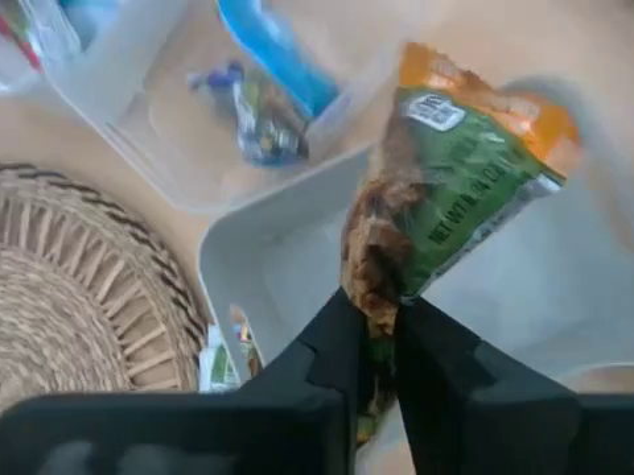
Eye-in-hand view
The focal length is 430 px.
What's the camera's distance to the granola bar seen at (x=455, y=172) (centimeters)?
About 7.8 centimeters
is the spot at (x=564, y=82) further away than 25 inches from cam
No
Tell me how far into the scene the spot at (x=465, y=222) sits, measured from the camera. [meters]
About 0.079 meters
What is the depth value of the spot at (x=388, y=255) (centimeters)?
About 8.3 centimeters
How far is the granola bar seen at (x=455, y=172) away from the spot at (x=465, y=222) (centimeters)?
About 1.0 centimeters
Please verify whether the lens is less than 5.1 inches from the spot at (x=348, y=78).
No
